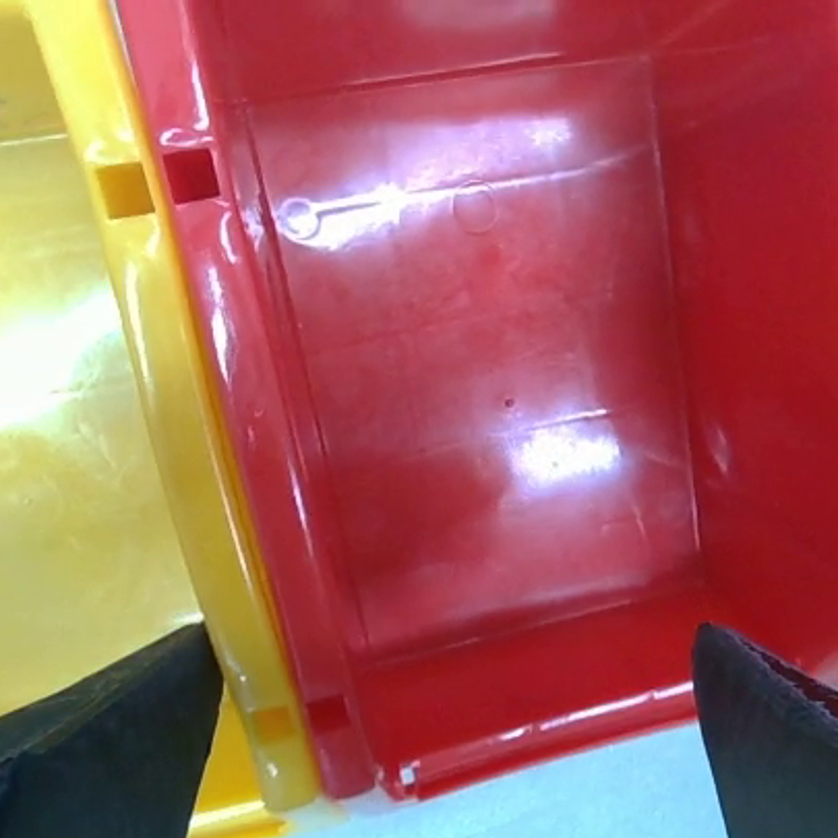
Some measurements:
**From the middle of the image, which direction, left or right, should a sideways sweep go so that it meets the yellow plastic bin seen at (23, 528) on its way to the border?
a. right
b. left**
b

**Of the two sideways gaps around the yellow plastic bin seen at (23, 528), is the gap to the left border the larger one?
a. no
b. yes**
a

